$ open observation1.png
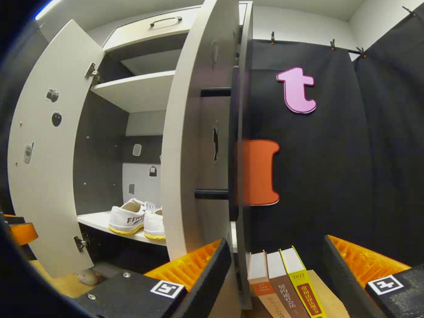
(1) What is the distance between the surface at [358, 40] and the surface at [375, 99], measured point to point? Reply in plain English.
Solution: That's roughly 49.2 in.
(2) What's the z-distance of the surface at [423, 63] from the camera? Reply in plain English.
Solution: It's about 12.0 in away.
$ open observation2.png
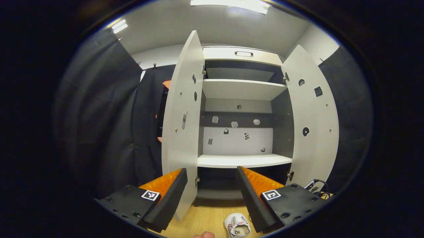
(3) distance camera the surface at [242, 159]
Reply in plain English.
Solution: I'd say 21.6 in.
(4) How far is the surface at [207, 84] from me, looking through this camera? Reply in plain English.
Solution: About 22.6 in.
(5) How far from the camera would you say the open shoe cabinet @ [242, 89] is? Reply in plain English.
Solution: It's roughly 23.4 in from the lens.
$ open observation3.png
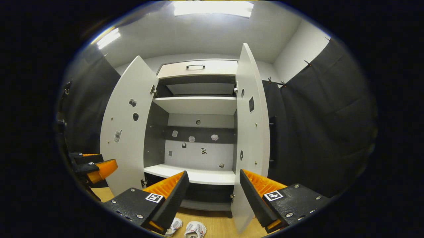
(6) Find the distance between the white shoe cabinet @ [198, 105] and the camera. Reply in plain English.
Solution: It's about 24.8 in away.
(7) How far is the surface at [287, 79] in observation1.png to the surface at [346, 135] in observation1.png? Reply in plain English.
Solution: Looks like 16.7 in.
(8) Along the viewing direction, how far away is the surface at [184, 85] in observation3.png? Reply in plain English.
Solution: I'd say 26.6 in.
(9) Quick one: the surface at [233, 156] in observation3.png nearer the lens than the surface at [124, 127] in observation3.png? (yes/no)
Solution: no
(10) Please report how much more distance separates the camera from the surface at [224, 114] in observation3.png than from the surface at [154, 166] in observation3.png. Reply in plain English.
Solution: 10.0 in behind.
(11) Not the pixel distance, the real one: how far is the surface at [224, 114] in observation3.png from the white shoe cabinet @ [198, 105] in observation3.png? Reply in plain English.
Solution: 9.2 in or so.
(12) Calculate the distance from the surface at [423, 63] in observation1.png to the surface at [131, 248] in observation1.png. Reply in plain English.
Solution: About 57.5 in.
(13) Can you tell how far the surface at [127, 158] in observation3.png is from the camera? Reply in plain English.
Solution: 12.5 in.
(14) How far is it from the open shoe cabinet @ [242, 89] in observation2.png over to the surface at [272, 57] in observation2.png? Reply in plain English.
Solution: 14.3 in or so.
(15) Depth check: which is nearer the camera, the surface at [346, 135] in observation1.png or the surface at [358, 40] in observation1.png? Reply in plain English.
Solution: The surface at [346, 135] in observation1.png is closest.
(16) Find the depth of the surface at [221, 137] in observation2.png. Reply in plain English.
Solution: Looks like 27.6 in.
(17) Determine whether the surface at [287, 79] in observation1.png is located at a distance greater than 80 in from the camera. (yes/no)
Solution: no
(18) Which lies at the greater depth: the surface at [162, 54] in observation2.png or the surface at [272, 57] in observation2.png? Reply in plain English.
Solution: I'd go with the surface at [162, 54] in observation2.png.
